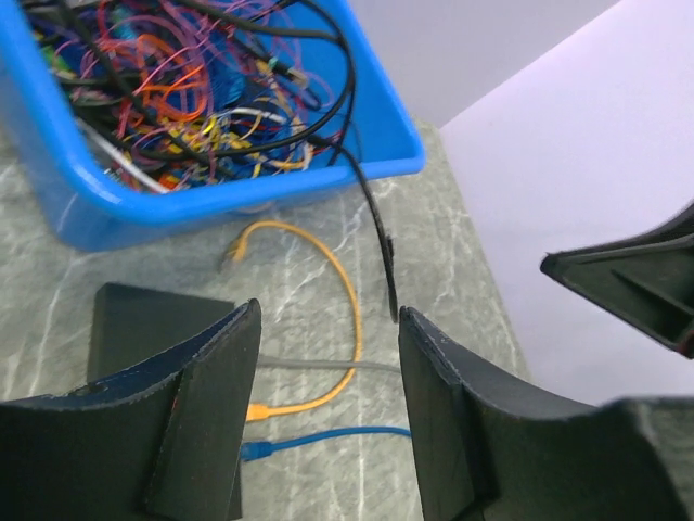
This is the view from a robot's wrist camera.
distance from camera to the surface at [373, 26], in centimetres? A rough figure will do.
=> Its depth is about 62 cm.
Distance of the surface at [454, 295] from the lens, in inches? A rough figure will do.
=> It's roughly 27 in from the lens.
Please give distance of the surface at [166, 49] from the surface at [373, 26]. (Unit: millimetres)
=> Approximately 398 mm.
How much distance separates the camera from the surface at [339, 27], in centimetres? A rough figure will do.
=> About 50 cm.
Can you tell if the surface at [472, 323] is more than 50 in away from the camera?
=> no
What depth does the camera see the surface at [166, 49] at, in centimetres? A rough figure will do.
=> The surface at [166, 49] sits about 32 cm away.
